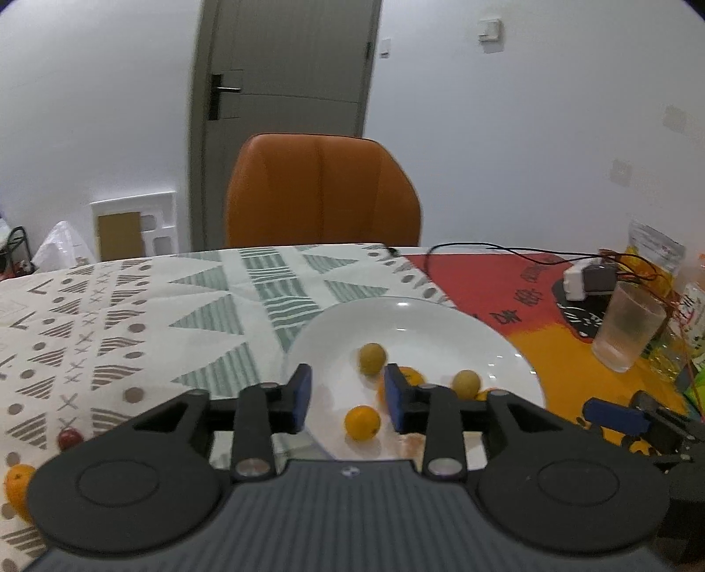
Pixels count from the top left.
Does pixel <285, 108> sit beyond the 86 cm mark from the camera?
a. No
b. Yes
b. Yes

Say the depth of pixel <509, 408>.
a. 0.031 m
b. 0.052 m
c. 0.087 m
c. 0.087 m

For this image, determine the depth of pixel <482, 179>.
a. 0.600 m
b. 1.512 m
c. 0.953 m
c. 0.953 m

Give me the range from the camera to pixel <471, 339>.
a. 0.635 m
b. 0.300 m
b. 0.300 m

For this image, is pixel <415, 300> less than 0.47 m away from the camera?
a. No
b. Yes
b. Yes

